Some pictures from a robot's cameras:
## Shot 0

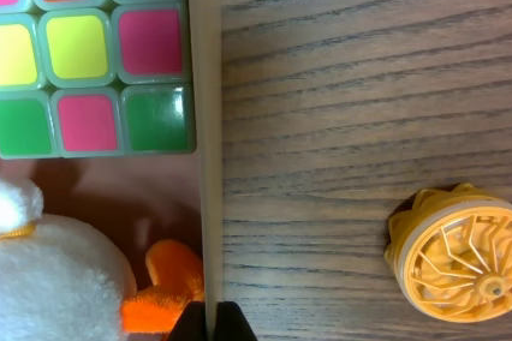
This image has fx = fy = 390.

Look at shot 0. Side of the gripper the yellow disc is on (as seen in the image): right
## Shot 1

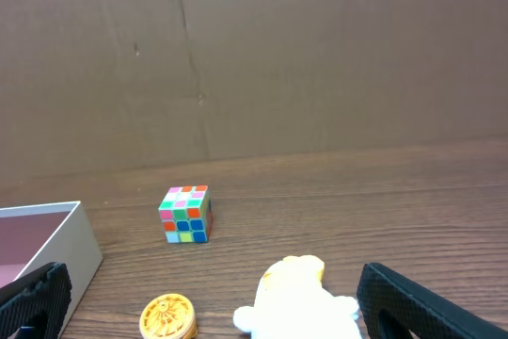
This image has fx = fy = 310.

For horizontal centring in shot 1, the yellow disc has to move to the right.
